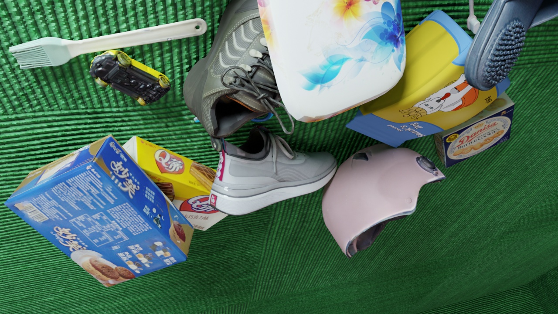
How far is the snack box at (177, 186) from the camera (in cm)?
68.7
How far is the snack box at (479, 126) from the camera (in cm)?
82.0
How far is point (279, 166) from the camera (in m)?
0.636
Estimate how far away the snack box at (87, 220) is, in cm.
57.9
